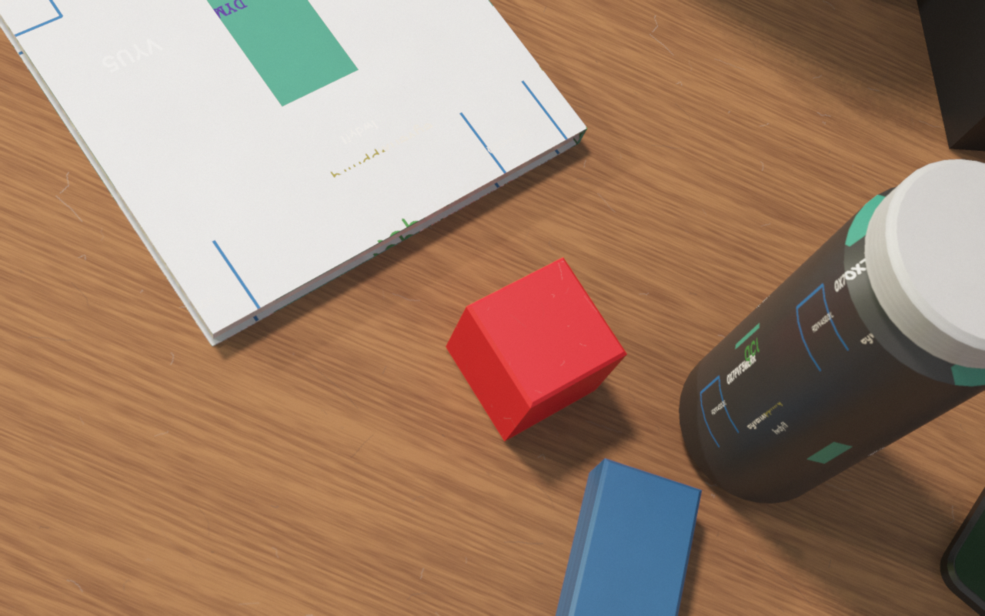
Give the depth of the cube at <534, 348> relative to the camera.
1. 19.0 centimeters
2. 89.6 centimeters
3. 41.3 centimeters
3
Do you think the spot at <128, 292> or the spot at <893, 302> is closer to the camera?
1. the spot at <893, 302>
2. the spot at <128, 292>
1
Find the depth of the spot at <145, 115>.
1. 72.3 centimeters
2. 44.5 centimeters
2
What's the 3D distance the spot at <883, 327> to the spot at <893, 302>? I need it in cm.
1.0 centimeters
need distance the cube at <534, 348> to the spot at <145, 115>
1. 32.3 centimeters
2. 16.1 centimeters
2
